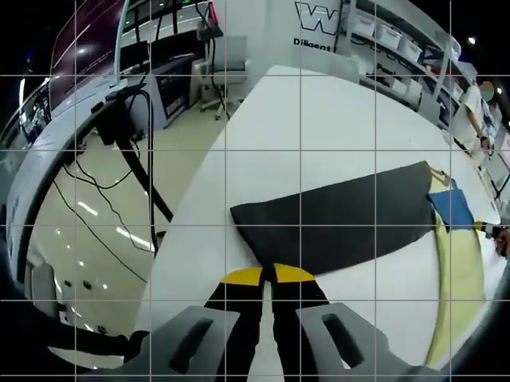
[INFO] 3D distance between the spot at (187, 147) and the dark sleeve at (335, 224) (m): 1.57
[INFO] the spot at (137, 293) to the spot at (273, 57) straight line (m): 2.92
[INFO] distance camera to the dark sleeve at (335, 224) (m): 0.17
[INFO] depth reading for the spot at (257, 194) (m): 0.20
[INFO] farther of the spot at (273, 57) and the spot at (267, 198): spot at (273, 57)
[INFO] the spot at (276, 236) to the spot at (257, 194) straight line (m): 0.06
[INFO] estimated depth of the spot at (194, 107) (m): 1.98
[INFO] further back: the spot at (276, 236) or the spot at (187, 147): spot at (187, 147)
